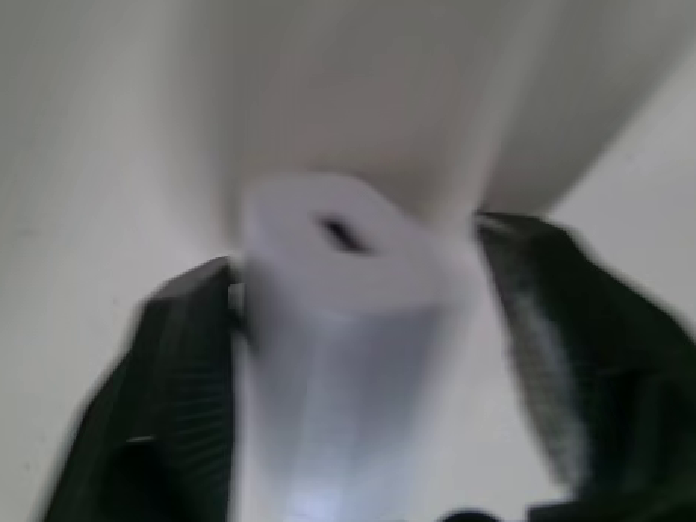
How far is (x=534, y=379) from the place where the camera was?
0.278 ft

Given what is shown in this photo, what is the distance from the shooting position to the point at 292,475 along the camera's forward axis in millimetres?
96

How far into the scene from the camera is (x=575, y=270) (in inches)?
3.17

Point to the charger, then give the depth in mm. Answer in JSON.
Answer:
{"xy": [338, 345], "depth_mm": 77}

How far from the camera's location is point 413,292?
0.258ft

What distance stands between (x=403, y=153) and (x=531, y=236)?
0.98 inches

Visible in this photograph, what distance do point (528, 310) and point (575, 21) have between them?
0.042m

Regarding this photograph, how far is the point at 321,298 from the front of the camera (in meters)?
0.077

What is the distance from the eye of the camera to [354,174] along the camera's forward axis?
98mm

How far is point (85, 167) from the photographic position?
0.093 metres

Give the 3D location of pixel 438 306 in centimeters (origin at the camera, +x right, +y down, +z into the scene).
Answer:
(1.1, 0.6, 7.9)

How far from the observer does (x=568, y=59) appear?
0.090m

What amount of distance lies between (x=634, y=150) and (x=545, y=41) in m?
0.025

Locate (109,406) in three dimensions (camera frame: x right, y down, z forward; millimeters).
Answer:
(-28, 17, 69)
